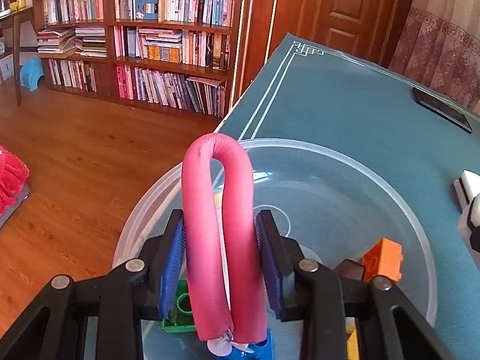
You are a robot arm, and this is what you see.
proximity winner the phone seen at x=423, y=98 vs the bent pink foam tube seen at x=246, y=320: the bent pink foam tube
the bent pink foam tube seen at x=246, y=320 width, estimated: 30 millimetres
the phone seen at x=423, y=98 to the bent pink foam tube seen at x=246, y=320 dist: 548 millimetres
